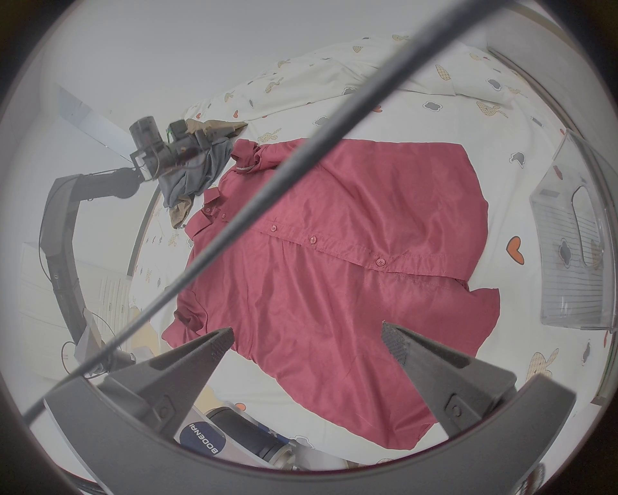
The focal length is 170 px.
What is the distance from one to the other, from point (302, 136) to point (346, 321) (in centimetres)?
43.2

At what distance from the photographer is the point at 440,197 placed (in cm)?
19.9

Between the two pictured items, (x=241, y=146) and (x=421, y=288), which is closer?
(x=421, y=288)

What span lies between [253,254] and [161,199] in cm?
98.1

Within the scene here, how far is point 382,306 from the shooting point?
0.645ft

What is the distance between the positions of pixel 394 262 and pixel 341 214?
0.11 m

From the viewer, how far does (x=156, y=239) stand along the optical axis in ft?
2.09

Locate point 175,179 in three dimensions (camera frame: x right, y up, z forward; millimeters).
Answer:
(-459, 237, 458)

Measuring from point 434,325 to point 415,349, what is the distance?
0.471 ft

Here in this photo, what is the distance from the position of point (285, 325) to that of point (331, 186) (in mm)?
249

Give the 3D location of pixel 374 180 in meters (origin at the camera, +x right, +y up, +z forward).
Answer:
(0.110, 0.112, 0.257)

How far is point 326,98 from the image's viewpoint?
1.347ft

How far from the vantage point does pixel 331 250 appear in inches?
9.93

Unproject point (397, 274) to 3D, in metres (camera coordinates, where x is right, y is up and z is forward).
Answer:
(0.116, -0.035, 0.202)

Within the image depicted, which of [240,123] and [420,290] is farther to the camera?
[240,123]

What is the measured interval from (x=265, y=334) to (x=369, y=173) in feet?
1.06

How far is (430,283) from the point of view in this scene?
0.572ft

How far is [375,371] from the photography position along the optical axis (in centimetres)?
16.8

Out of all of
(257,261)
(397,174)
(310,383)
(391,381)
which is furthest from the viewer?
(257,261)

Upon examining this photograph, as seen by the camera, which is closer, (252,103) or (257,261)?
(257,261)

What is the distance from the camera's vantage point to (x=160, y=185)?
1.503 ft

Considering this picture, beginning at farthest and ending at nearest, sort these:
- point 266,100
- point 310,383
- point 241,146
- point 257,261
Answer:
point 266,100
point 241,146
point 257,261
point 310,383

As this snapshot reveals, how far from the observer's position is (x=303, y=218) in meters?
0.29
